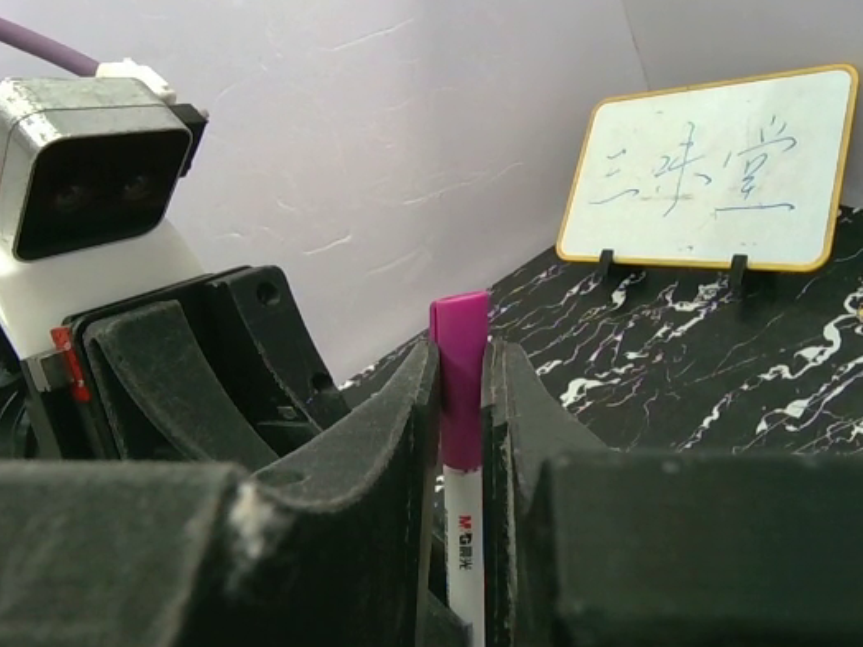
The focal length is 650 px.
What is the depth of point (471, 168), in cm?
80.0
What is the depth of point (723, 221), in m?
0.632
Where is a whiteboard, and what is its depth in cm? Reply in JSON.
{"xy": [700, 175], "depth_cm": 66.8}
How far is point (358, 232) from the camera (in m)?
0.758
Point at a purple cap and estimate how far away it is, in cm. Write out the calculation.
Pixel: (458, 316)
Endpoints: (459, 295), (459, 468)
Apparent size = 468 - 295 = 173 px
Actual size ≈ 4.0 cm
Distance = focal length × actual size / apparent size = 650 × 4.0 / 173 = 15.0 cm
